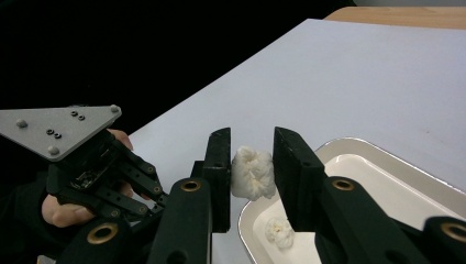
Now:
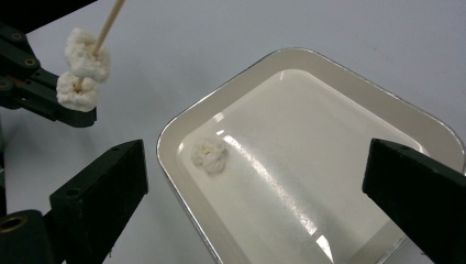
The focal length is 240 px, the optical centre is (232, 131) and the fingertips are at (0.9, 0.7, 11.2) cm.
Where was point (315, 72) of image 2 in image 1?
[368, 157]
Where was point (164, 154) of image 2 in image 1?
[243, 230]
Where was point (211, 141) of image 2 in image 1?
[280, 221]
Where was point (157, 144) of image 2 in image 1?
[238, 221]
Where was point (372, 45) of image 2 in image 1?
[424, 128]
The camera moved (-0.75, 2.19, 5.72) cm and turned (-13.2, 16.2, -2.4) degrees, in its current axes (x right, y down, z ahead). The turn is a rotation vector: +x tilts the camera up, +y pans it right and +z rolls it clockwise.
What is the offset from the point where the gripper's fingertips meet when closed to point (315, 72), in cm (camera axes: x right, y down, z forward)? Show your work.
Same point in image 1: (368, 157)
Lens distortion: small
With the camera's turn undone = (368, 157) rotated by (13.2, -16.2, 2.4) degrees = (289, 105)
Disparity in y = 105 - 72 = 33 px
Pixels from centre = 105 - 131 = -26 px
Depth = (focal length * move down - pixels from centre * move ahead) / disparity = (240 * 2.19 - (-26) * 5.72) / 33 = (525.6 - (-148.72)) / 33 = 674.32 / 33 = 20.4 cm
Right of the camera = (x - centre x) * depth / focal length = (315 - 232) * 20.4 / 240 = 7.1 cm
Down from the camera = (y - centre y) * depth / focal length = (72 - 131) * 20.4 / 240 = -5.0 cm
From the fingertips = (right, down, depth) - fingertips = (7.1, -5.0, 20.4) - (0.9, 0.7, 11.2) = (6.2, -5.7, 9.2) cm
Between the fingers? no
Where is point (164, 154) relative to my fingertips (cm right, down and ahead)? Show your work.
Same point in image 1: (243, 230)
Lens distortion: small, but the point shifts too little to triangulate reliably
Estimated depth ≈ 17.3 cm
Right of the camera = (x - centre x) * depth / focal length = (164 - 232) * 17.3 / 240 = -4.9 cm
Down from the camera = (y - centre y) * depth / focal length = (154 - 131) * 17.3 / 240 = 1.7 cm
From the fingertips = (right, down, depth) - fingertips = (-4.9, 1.7, 17.3) - (0.9, 0.7, 11.2) = (-5.8, 1.0, 6.1) cm
Between the fingers? no
